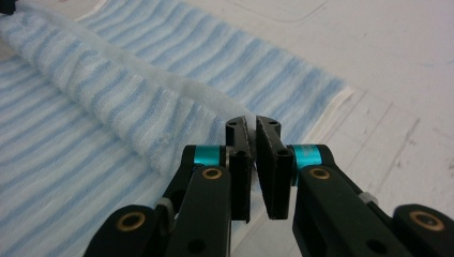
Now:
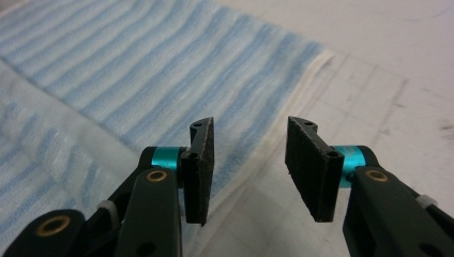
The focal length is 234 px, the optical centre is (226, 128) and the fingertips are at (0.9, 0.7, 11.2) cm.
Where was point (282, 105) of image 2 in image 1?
[306, 132]
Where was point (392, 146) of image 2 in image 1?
[403, 178]
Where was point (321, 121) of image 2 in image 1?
[339, 149]
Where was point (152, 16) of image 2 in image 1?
[192, 41]
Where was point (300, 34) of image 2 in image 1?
[324, 70]
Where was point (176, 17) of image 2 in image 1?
[213, 44]
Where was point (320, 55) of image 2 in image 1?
[342, 91]
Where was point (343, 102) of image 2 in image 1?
[360, 134]
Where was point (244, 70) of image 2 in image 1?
[273, 97]
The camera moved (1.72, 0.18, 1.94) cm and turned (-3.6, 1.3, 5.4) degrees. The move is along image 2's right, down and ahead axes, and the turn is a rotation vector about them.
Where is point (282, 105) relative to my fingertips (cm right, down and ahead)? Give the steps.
Match in image 1: (306, 132)
Lens distortion: small
With the camera's turn undone = (306, 132) rotated by (3.6, -1.3, -5.4) degrees = (300, 110)
Disparity in x = 300 - 282 = 18 px
Pixels from centre = 300 - 226 = 74 px
Depth = (focal length * move right - pixels from centre * move ahead) / disparity = (234 * 1.72 - 74 * 1.94) / 18 = (402.48 - 143.56) / 18 = 258.92 / 18 = 14.4 cm
Right of the camera = (x - centre x) * depth / focal length = (282 - 226) * 14.4 / 234 = 3.4 cm
Down from the camera = (y - centre y) * depth / focal length = (105 - 128) * 14.4 / 234 = -1.4 cm
From the fingertips = (right, down, depth) - fingertips = (3.4, -1.4, 14.4) - (0.9, 0.7, 11.2) = (2.5, -2.1, 3.2) cm
Would the fingertips close on that exact spot? no
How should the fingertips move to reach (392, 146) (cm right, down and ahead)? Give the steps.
Match in image 1: (403, 178)
Lens distortion: small
With the camera's turn undone = (403, 178) rotated by (3.6, -1.3, -5.4) degrees = (396, 146)
Disparity in x = 396 - 392 = 4 px, too small to triangulate
Depth by eye: about 12.7 cm
Right of the camera = (x - centre x) * depth / focal length = (392 - 226) * 12.7 / 234 = 9.0 cm
Down from the camera = (y - centre y) * depth / focal length = (146 - 128) * 12.7 / 234 = 1.0 cm
From the fingertips = (right, down, depth) - fingertips = (9.0, 1.0, 12.7) - (0.9, 0.7, 11.2) = (8.1, 0.3, 1.5) cm
Would the fingertips close on that exact spot? no
